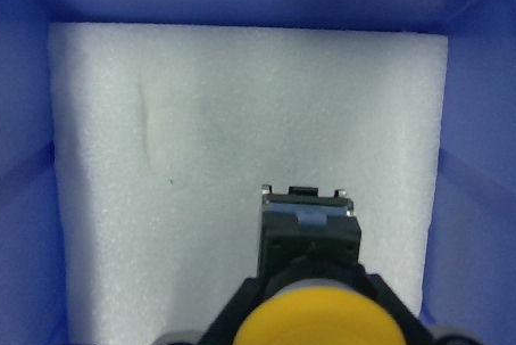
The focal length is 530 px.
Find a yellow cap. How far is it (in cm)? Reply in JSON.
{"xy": [311, 335], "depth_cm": 12.0}
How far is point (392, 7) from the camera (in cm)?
21.3
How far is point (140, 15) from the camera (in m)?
0.219
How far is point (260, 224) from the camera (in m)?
0.173
